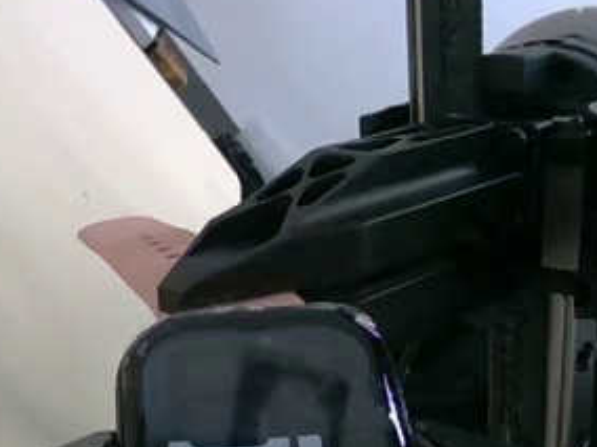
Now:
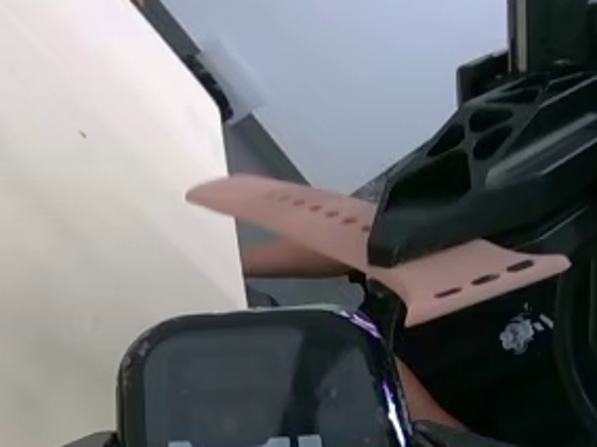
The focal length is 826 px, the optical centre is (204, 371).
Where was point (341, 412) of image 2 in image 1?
moved
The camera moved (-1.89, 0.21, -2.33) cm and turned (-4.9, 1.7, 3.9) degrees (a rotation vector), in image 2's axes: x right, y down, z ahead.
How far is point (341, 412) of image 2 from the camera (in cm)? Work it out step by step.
In image 1: it moved, so can't triangulate
Estimated depth ≈ 10.1 cm
